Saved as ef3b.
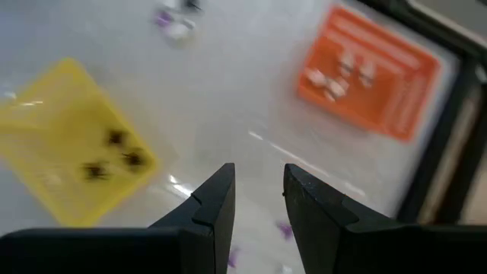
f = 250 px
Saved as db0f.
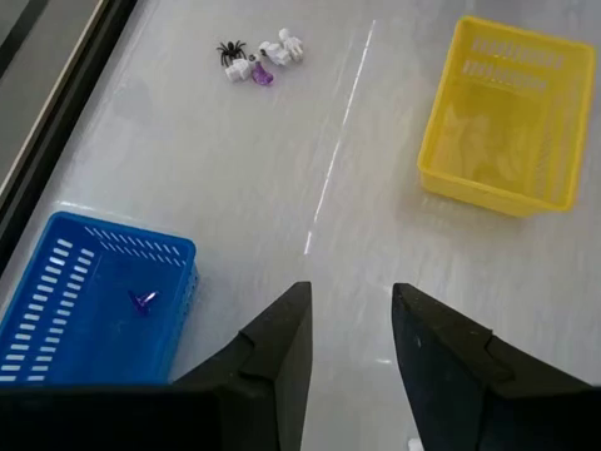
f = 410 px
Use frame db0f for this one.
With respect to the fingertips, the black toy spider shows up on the left side of the frame.
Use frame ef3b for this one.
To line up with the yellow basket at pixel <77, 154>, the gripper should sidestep left.
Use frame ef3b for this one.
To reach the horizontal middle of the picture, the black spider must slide right.
